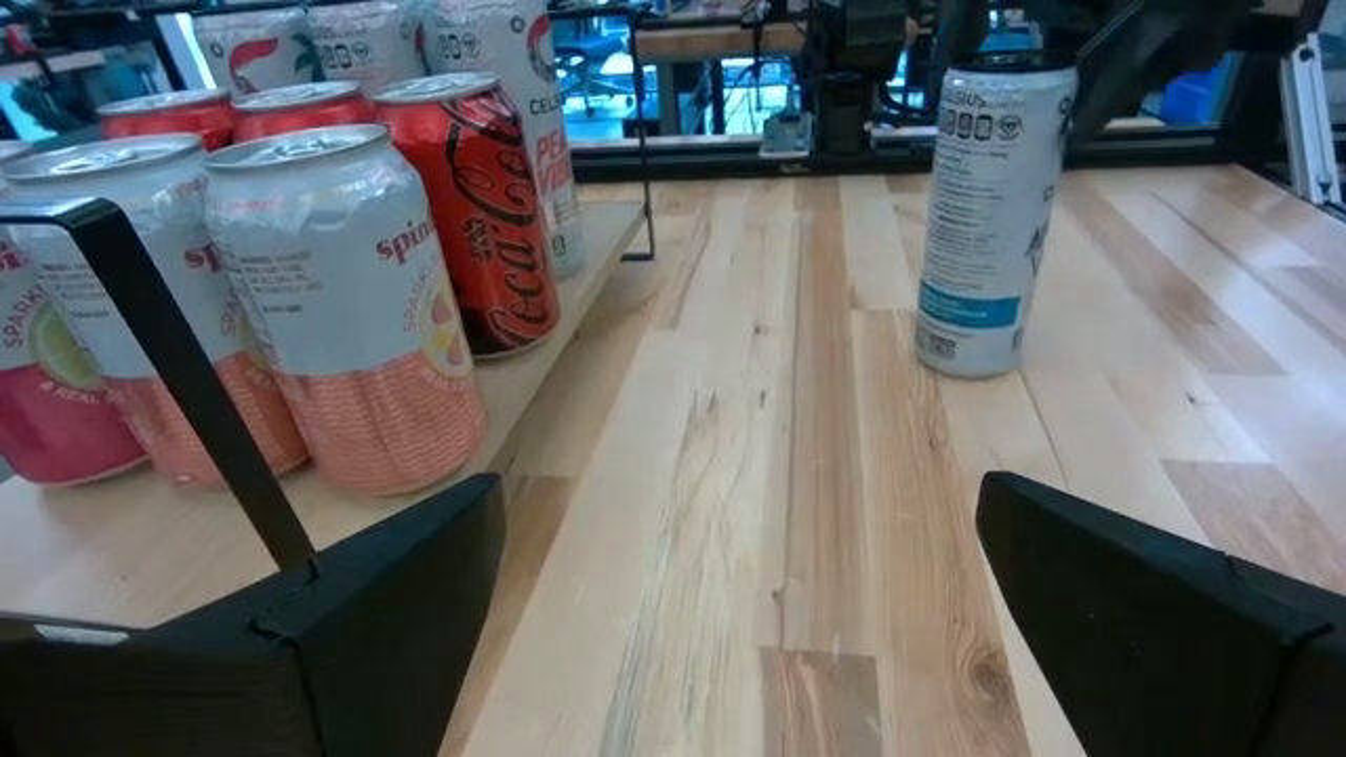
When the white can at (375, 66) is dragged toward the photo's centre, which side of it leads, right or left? right
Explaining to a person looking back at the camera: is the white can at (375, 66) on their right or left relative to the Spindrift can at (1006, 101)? right
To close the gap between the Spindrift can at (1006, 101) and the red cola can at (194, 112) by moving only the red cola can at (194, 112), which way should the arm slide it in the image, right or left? right
